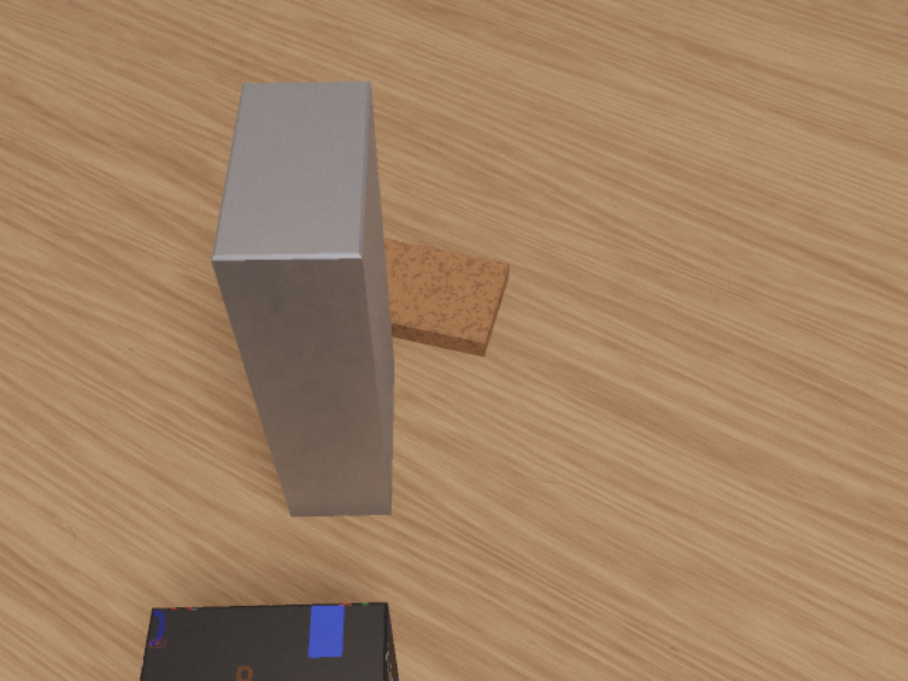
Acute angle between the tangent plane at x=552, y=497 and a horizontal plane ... 0°
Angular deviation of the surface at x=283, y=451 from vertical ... 0°
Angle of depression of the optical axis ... 53°
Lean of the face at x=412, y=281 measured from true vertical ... 90°
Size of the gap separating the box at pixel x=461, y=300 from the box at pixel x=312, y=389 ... 1.1 cm
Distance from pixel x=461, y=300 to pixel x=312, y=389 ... 11.2 cm
